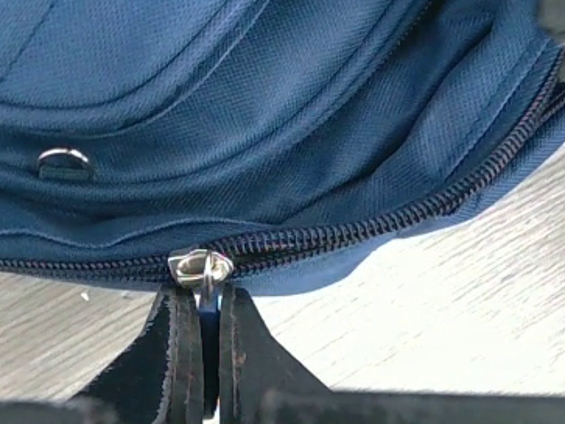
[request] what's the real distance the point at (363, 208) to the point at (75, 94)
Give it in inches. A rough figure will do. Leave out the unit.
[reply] 3
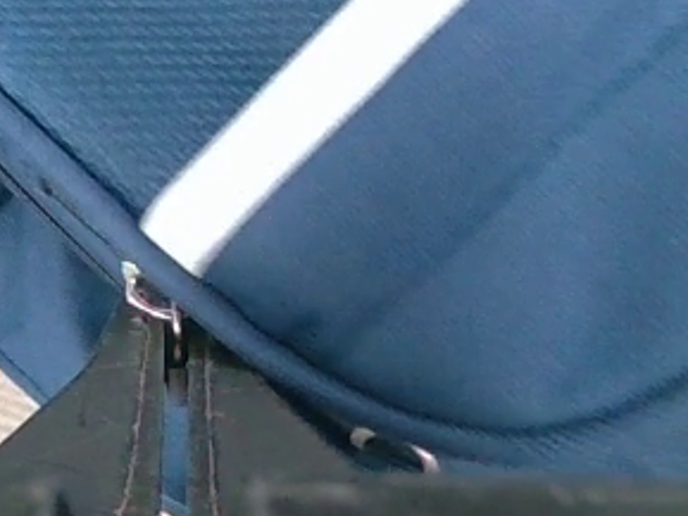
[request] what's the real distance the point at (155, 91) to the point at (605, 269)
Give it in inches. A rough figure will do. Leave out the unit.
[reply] 3
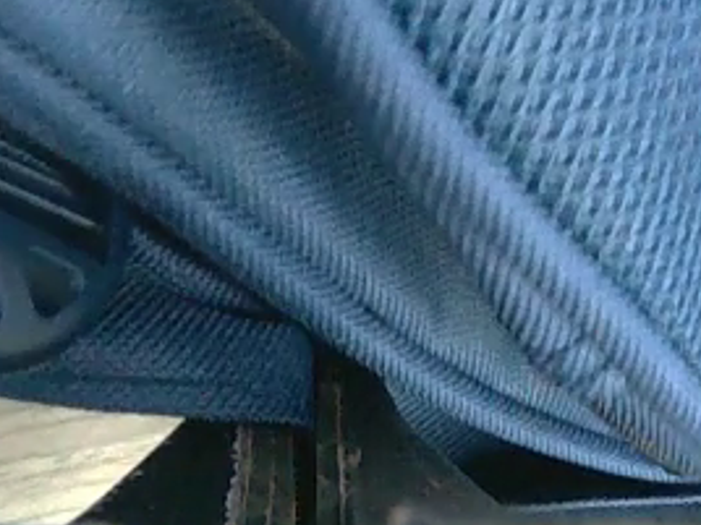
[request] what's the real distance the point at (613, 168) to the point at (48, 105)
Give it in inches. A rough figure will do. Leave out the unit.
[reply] 2
